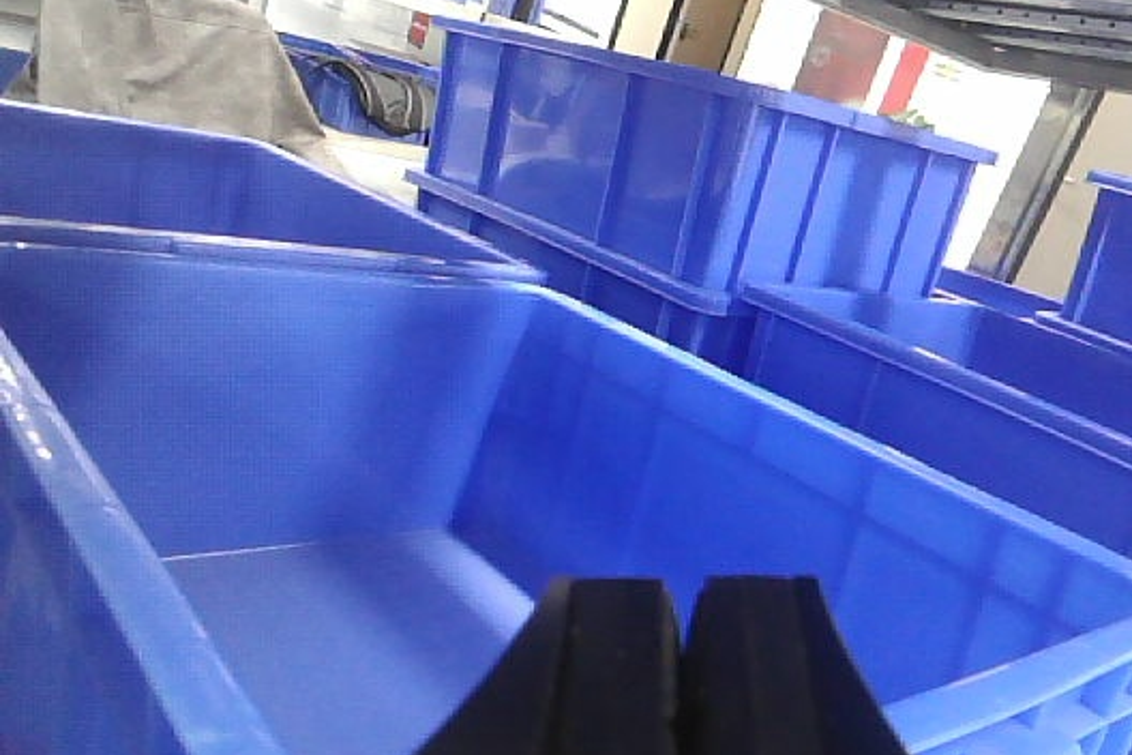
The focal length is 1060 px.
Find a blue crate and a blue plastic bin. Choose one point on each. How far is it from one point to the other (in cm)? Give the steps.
Blue crate: pixel (288, 517), depth ~ 56.6 cm
Blue plastic bin: pixel (717, 181), depth ~ 78.0 cm
Gap across the image ~ 32.0 cm
Depth gap = 78.0 - 56.6 = 21.4 cm
Total distance = sqrt(gap across the image**2 + depth gap**2) = sqrt(32.0**2 + 21.4**2) = 38.5 cm
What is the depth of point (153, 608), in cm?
21.3
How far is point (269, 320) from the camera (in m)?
0.531
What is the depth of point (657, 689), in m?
0.091
